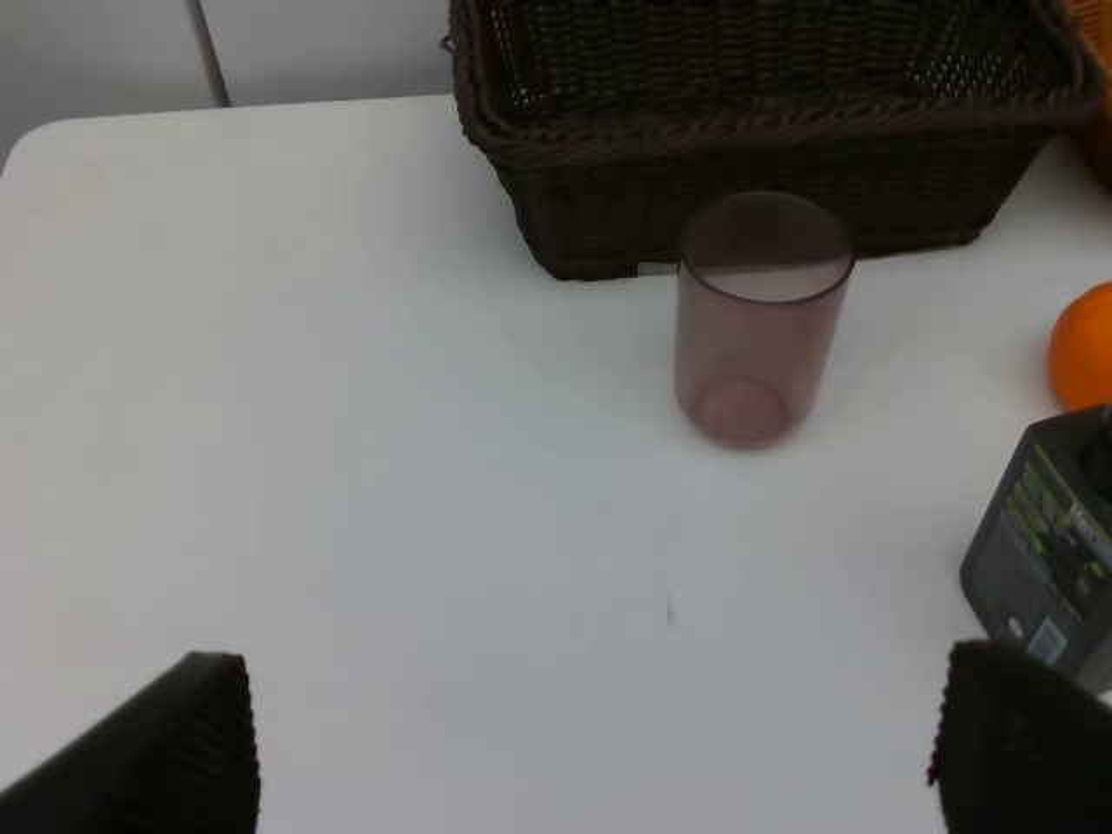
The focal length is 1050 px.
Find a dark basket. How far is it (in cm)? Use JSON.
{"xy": [765, 122], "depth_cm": 47.1}
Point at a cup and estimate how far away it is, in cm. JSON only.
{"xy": [761, 322], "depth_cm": 40.8}
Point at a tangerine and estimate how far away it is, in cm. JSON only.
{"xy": [1088, 343], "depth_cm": 47.0}
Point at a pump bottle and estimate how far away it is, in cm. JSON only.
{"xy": [1052, 556], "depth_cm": 36.1}
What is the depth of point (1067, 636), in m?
0.363
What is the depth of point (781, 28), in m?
0.641
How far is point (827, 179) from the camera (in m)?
0.505
